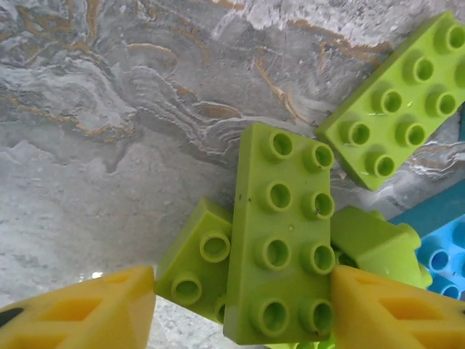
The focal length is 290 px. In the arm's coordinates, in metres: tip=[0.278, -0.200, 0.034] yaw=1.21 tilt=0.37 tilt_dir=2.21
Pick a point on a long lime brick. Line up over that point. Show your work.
Long lime brick: at (280, 233)
Going straight down, the gripper lands at: (240, 282)
Offset right in the image: about 0.011 m
Offset up in the image: about 0.018 m
Image right, in the arm's axes = (cos(yaw), sin(yaw)) = (cos(1.21), sin(1.21)) = (0.353, 0.936)
Image up, in the arm's axes = (-sin(yaw), cos(yaw)) = (-0.936, 0.353)
Move = offset right * image right + offset up * image up = 0.011 * (0.353, 0.936) + 0.018 * (-0.936, 0.353) = (-0.013, 0.017) m
New position = tip + move = (0.278, -0.200) + (-0.013, 0.017) = (0.265, -0.183) m
Length of the move = sqrt((-0.013)^2 + 0.017^2) = 0.021 m
Lined up before moving (within 0.02 m)? 0.021 >= 0.02, so no
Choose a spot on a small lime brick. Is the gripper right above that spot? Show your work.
Small lime brick: at (196, 254)
Going straight down, the gripper lands at: (240, 282)
Offset right in the image: about -0.014 m
Offset up in the image: about 0.011 m
Image right, in the arm's axes = (cos(yaw), sin(yaw)) = (cos(1.21), sin(1.21)) = (0.353, 0.936)
Image up, in the arm's axes = (-sin(yaw), cos(yaw)) = (-0.936, 0.353)
Move = offset right * image right + offset up * image up = -0.014 * (0.353, 0.936) + 0.011 * (-0.936, 0.353) = (-0.015, -0.009) m
New position = tip + move = (0.278, -0.200) + (-0.015, -0.009) = (0.263, -0.209) m
Length of the move = sqrt((-0.015)^2 + (-0.009)^2) = 0.017 m
Lined up (within 0.02 m)? 0.017 < 0.02, so yes
